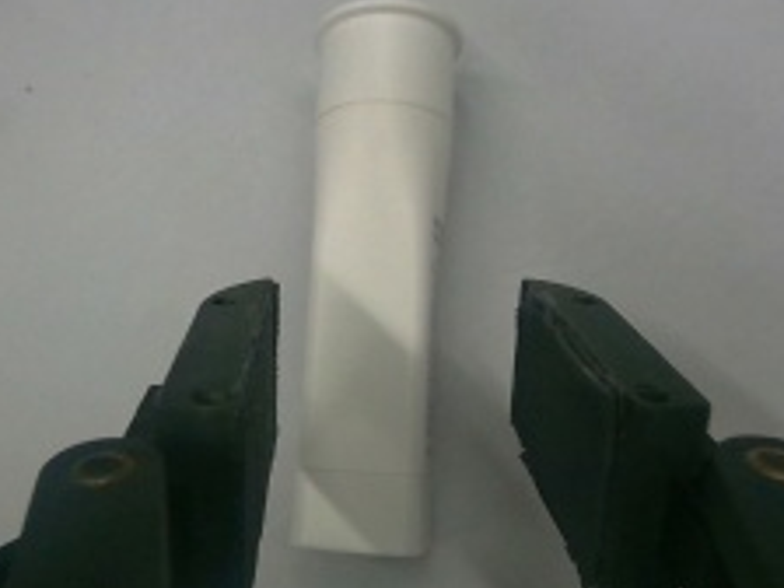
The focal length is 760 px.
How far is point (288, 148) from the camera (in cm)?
15.5
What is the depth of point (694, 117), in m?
0.137
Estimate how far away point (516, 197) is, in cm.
14.1
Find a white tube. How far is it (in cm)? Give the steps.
Pixel: (379, 278)
Edge pixels: (310, 272), (432, 279)
Span in the image = √((432 - 310)² + (279 - 272)²) = 122 px
Physical span ≈ 2.1 cm
Depth = focal length · physical span / span in the image = 760 · 2.1 / 122 = 13.1 cm
